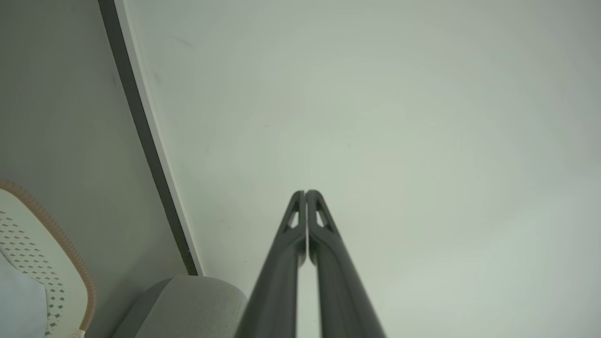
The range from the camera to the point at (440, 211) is 73.3 cm.
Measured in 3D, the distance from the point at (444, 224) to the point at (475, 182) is 16.9 cm.
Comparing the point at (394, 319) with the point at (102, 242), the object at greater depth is the point at (394, 319).
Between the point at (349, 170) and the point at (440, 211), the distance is 34.1 cm.
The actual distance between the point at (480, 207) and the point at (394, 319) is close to 66.1 cm.
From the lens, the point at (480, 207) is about 71.5 cm away.
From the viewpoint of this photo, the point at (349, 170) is 67.5 cm away.
